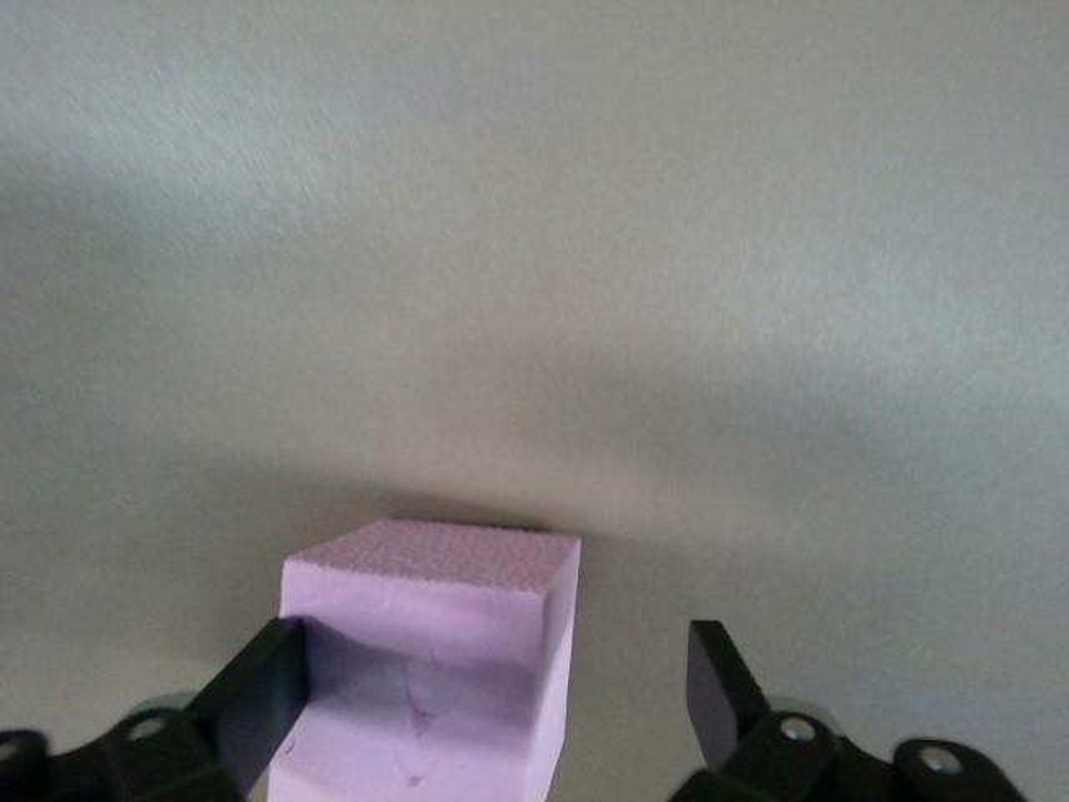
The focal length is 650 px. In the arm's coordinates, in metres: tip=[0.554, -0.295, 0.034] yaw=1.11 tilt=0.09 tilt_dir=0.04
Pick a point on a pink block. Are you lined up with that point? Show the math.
Pink block: pixel (440, 622)
Going straight down, the gripper lands at: (499, 653)
Offset right in the image: about -0.012 m
Offset up in the image: about 0.020 m
Image right, in the arm's axes = (cos(yaw), sin(yaw)) = (cos(1.11), sin(1.11)) = (0.445, 0.896)
Image up, in the arm's axes = (-sin(yaw), cos(yaw)) = (-0.896, 0.445)
Move = offset right * image right + offset up * image up = -0.012 * (0.445, 0.896) + 0.020 * (-0.896, 0.445) = (-0.023, -0.002) m
Target = tip + move = (0.554, -0.295) + (-0.023, -0.002) = (0.531, -0.297) m
Distance to move = sqrt((-0.023)^2 + (-0.002)^2) = 0.023 m
Lined up (within 0.02 m)? 0.023 >= 0.02, so no
